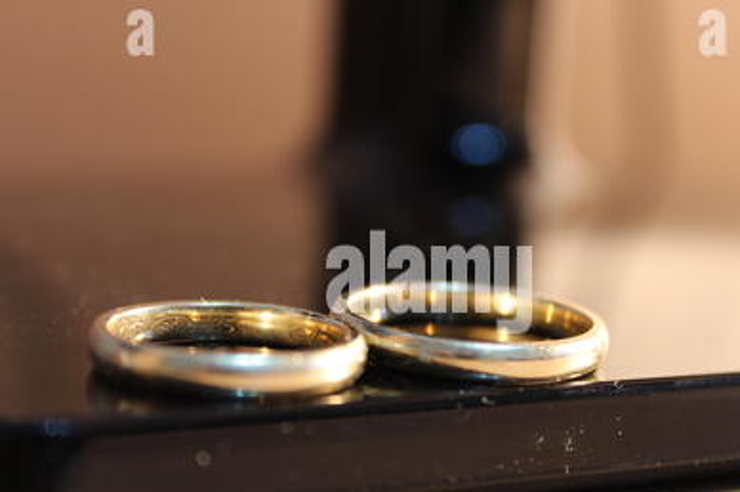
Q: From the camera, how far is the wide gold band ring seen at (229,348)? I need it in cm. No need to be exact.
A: 14
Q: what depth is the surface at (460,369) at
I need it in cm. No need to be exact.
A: 13
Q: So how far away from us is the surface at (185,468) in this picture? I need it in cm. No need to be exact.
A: 12
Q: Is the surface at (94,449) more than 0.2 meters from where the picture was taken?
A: no
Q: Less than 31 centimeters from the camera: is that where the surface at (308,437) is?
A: yes
